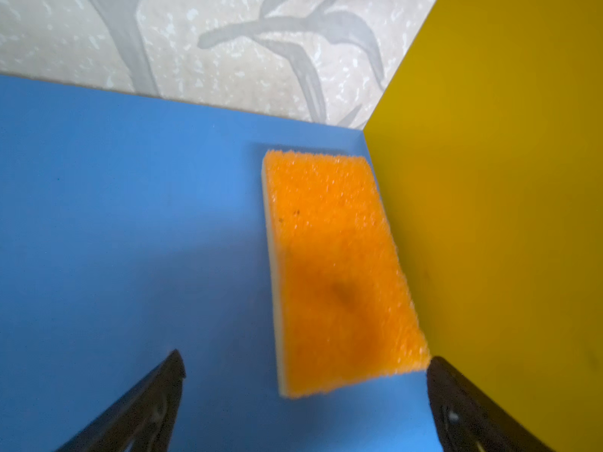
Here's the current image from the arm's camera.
sideways offset of the orange-faced sponge from fingertips: 1.6 cm to the right
the orange-faced sponge along-axis offset from the gripper tips: 4.2 cm
